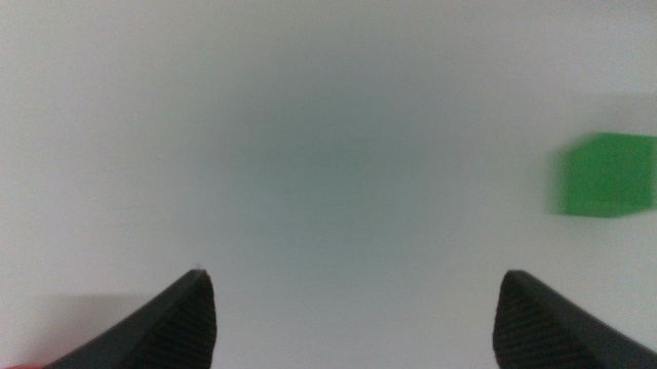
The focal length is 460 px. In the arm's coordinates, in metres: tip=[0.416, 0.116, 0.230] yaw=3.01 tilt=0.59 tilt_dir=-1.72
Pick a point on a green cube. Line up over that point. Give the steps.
Green cube: pixel (610, 163)
Where the gripper would land: (335, 298)
Offset right in the picture ~ 0.183 m
Offset up in the picture ~ 0.091 m
Picture right, in the arm's axes = (cos(yaw), sin(yaw)) = (cos(3.01), sin(3.01)) = (-0.991, 0.131)
Picture up, in the arm's axes = (-sin(yaw), cos(yaw)) = (-0.131, -0.991)
Move = offset right * picture right + offset up * picture up = 0.183 * (-0.991, 0.131) + 0.091 * (-0.131, -0.991) = (-0.193, -0.066) m
Goal = tip + move = (0.416, 0.116) + (-0.193, -0.066) = (0.223, 0.050) m
Distance to move = sqrt((-0.193)**2 + (-0.066)**2) = 0.204 m
Already lined up (within 0.02 m)? 0.204 >= 0.02, so no
